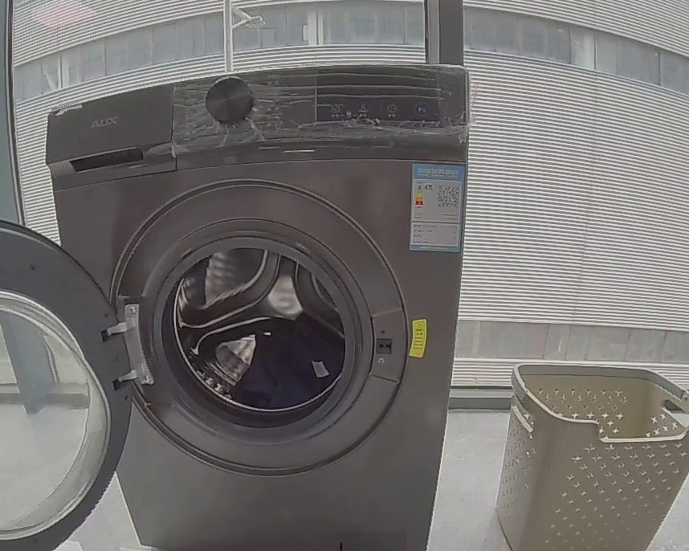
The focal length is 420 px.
Input: the depth at point column 102, row 262?
Output: ~57.9 cm
Input: Is point column 377, row 352 farther from the camera than point column 15, row 293?
Output: yes
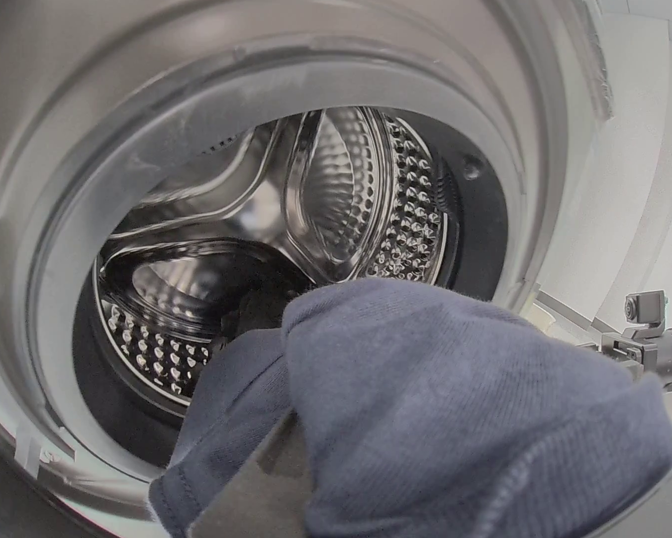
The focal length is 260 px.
Input: the depth at point column 300, row 91?
Output: ~5.9 cm
Input: Is point column 371, row 20 farther from the camera than point column 357, row 234?
Output: no
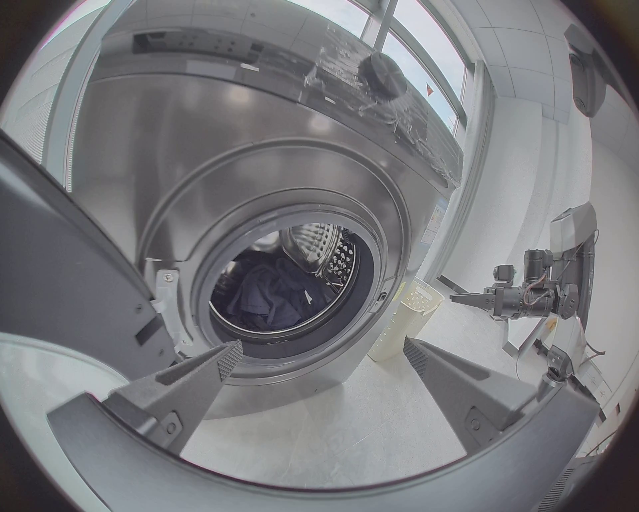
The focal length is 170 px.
Input: the depth at point column 223, row 339?
Output: ~23.6 cm
Input: Is point column 307, row 296 farther from the camera than point column 371, row 278?
Output: yes
